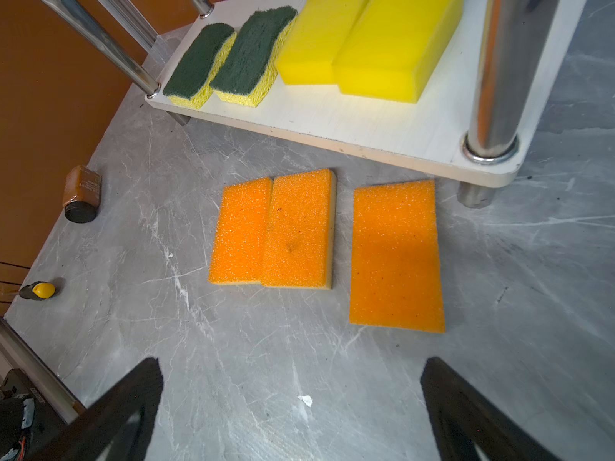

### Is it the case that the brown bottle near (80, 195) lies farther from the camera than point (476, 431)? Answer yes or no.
Yes

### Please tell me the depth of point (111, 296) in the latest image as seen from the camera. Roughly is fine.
373 mm

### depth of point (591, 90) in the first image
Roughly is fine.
220 mm

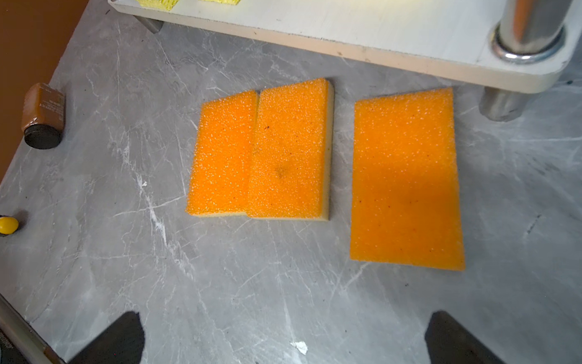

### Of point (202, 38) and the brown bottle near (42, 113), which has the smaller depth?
Point (202, 38)

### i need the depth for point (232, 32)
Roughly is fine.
263 mm

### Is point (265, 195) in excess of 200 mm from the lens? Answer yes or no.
Yes

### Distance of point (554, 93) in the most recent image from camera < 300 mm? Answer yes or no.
Yes

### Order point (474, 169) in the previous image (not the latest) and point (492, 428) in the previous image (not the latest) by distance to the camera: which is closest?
Point (492, 428) in the previous image (not the latest)

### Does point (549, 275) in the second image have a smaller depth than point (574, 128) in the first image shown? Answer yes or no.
Yes

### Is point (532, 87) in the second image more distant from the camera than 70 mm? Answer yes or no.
Yes

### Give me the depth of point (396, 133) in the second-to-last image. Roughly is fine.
201 mm

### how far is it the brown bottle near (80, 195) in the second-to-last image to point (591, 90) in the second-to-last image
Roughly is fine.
686 mm

